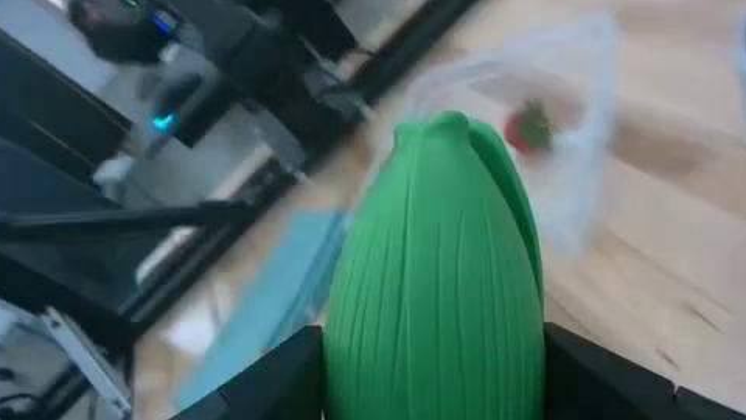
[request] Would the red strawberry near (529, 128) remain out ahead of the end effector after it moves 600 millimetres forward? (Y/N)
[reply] N
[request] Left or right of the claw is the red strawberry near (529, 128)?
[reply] right
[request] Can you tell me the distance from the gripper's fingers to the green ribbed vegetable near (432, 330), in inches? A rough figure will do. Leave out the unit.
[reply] 1
